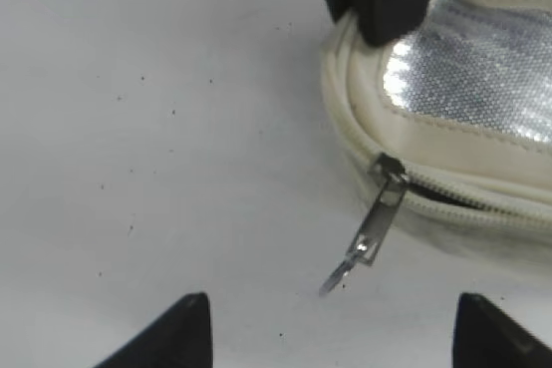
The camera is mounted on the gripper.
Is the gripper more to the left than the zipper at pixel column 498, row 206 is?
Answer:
yes
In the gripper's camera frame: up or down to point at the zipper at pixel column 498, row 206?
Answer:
up
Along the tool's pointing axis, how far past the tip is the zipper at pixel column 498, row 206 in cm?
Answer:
1.9 centimetres
